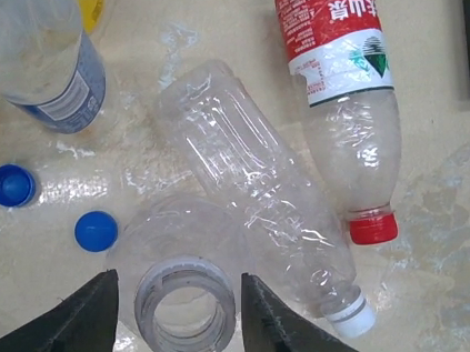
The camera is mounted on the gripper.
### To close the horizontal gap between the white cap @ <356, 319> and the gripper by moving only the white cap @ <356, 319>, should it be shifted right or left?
Left

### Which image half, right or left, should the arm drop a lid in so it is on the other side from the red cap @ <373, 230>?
Left

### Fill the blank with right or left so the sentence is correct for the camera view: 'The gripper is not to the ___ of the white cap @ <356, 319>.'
Right

